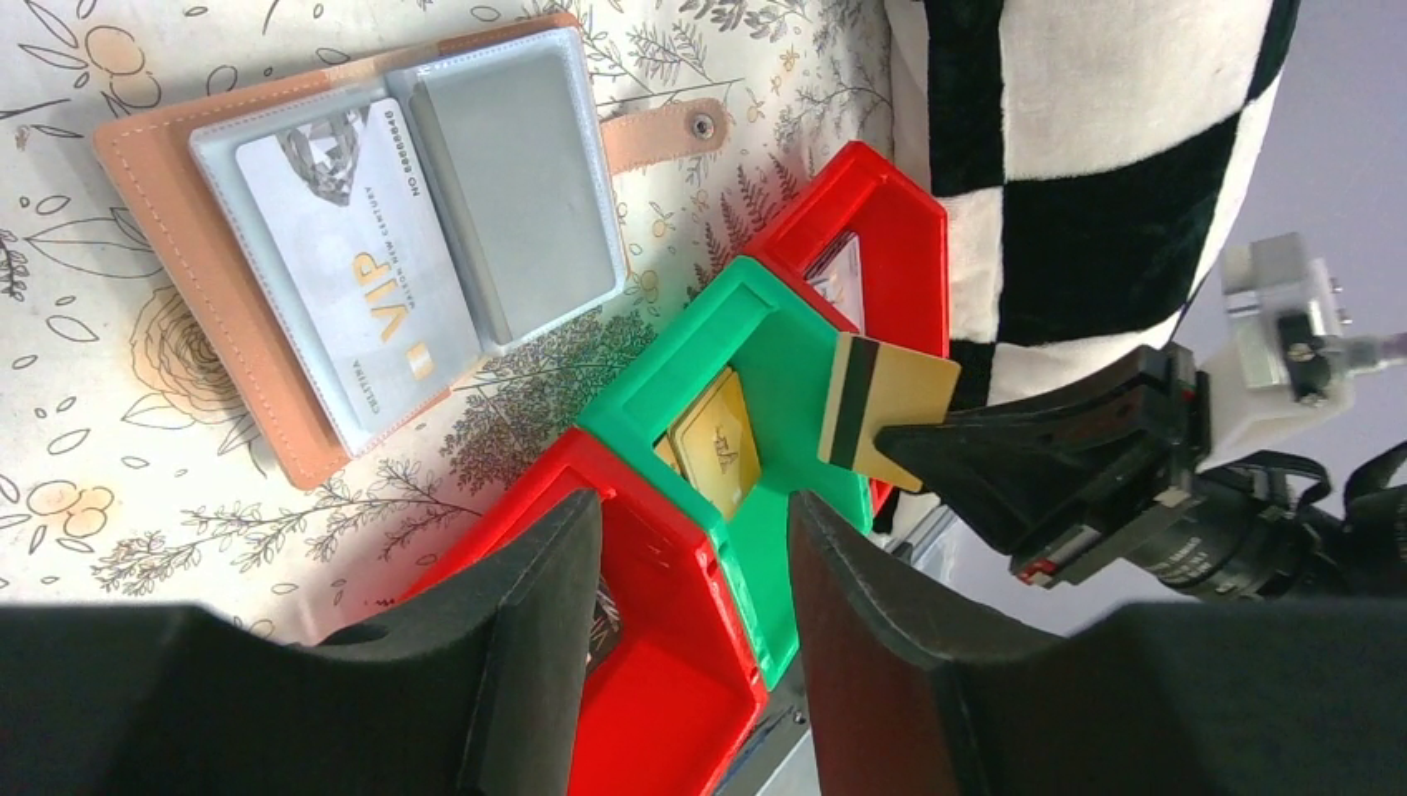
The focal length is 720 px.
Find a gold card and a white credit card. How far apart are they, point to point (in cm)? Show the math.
Gold card: at (871, 398), depth ≈ 32.2 cm
White credit card: at (334, 174), depth ≈ 19.2 cm
Gap in the image plane ≈ 18.5 cm
Depth gap = 32.2 - 19.2 = 13.0 cm
Straight-line distance = √(gap in the image plane² + depth gap²) = √(18.5² + 13.0²) = 22.6 cm
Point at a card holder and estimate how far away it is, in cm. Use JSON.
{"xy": [143, 141], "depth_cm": 15.9}
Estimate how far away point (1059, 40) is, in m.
0.37
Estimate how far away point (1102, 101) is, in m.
0.39
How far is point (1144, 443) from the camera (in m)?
0.26
